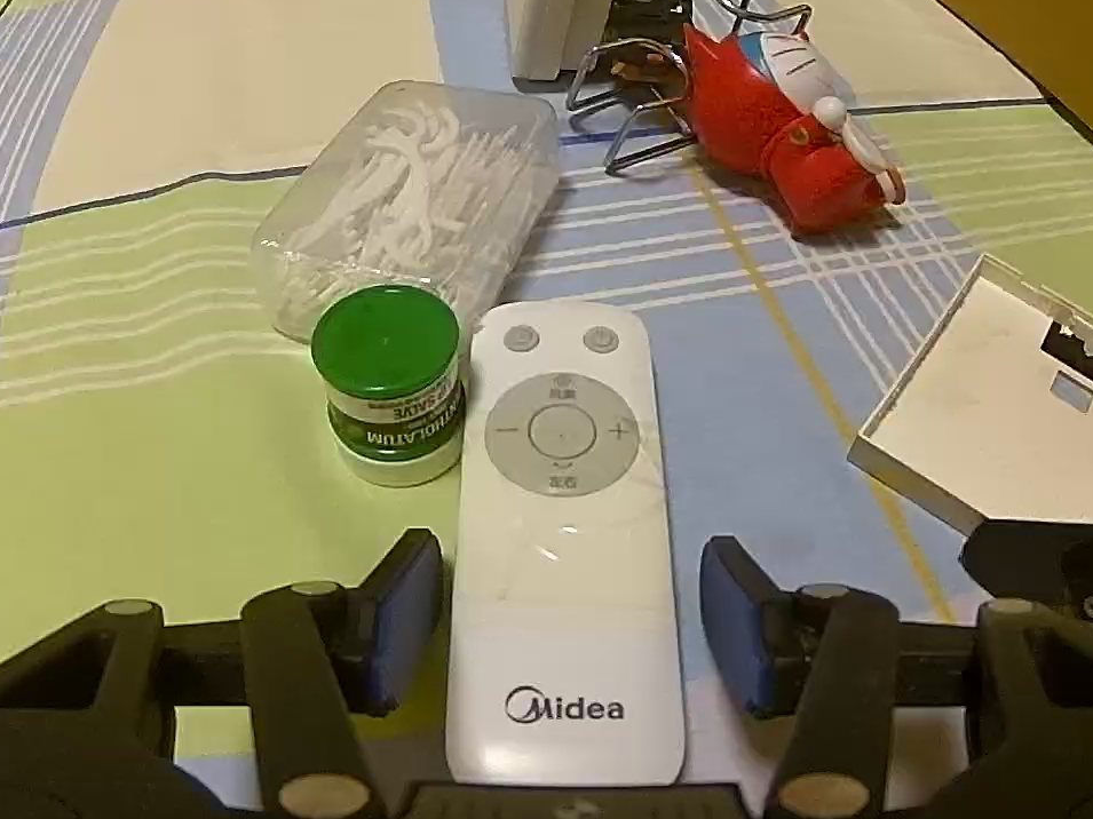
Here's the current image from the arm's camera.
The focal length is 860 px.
The distance from the camera to the green-capped jar is 170 mm.
The green-capped jar is roughly 27 mm across.
End to end, the green-capped jar spans about 43 mm.
